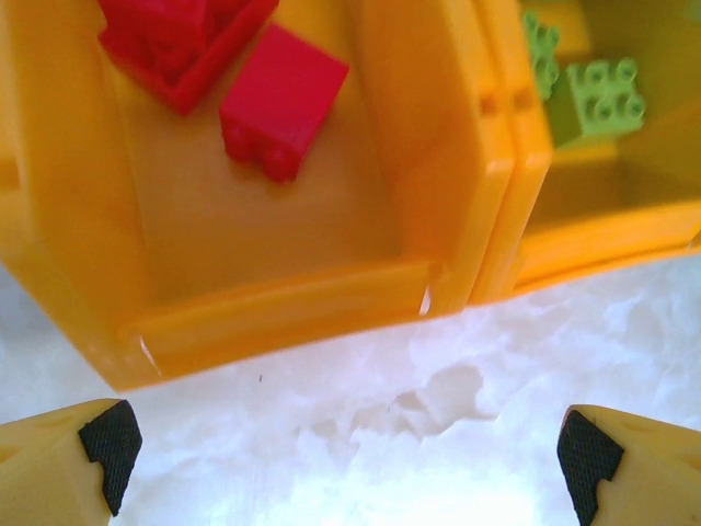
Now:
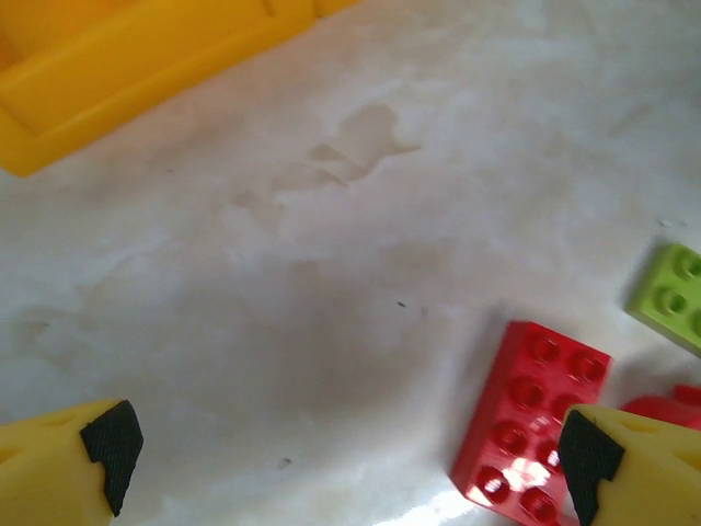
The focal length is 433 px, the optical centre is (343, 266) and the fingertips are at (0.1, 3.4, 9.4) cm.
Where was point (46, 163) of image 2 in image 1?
[146, 384]
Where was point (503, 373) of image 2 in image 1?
out of view
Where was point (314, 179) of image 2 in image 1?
[393, 424]
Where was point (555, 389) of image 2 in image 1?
out of view
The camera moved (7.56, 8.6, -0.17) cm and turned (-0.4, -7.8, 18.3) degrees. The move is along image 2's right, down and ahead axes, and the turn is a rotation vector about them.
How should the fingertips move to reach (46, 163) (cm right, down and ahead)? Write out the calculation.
In image 1: (146, 384)
Lens distortion: small
Without the rotation = (146, 384) rotated by (0.4, 7.8, -18.3) degrees = (256, 420)
Parallax in y = 420 - 163 = 257 px
Pixels from centre = 420 - 266 = 154 px
Depth = (focal length * move down - pixels from centre * move ahead) / parallax = (433 * 8.6 - 154 * (-0.17)) / 257 = (3723.8 - (-26.18)) / 257 = 3749.98 / 257 = 14.6 cm
Right of the camera ≈ -10.2 cm
Down from the camera ≈ -3.5 cm
From the fingertips = (right, down, depth) - fingertips = (-10.2, -3.5, 14.6) - (0.1, 3.4, 9.4) = (-10.3, -6.9, 5.2) cm
Between the fingers? no
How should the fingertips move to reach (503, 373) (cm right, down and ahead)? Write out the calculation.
In image 1: out of view, so can't triangulate
Depth by eye ≈ 15.3 cm
Right of the camera = (x - centre x) * depth / focal length = (503 - 343) * 15.3 / 433 = 5.7 cm
Down from the camera = (y - centre y) * depth / focal length = (373 - 266) * 15.3 / 433 = 3.8 cm
From the fingertips = (right, down, depth) - fingertips = (5.7, 3.8, 15.3) - (0.1, 3.4, 9.4) = (5.6, 0.4, 5.9) cm
Between the fingers? no
